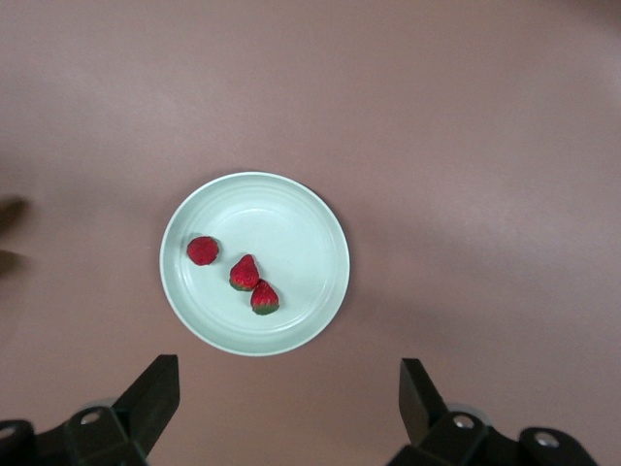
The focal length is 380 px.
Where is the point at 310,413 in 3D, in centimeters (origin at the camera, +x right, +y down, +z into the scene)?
(-0.3, 21.3, 45.4)

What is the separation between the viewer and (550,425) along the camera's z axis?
0.464 meters

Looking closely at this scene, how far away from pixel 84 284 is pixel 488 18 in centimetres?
51.9

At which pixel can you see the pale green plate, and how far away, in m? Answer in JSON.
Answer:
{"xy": [292, 208], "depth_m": 0.405}

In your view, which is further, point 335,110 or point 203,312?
point 203,312

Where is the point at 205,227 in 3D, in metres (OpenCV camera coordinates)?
(-0.117, -0.010, 0.406)

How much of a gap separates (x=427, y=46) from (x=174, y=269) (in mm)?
354

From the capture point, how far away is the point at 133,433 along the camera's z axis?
0.114 meters

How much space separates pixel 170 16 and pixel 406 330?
42.0cm

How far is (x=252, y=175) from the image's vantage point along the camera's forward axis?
1.251 feet

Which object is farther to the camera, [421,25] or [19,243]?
[19,243]

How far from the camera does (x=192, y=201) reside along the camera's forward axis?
0.386 metres

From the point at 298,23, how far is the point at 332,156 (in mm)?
137

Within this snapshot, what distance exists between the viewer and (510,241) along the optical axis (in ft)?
1.384

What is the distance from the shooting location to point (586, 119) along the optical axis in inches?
15.79

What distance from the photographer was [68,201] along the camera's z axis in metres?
0.404

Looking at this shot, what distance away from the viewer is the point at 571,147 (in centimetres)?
40.6
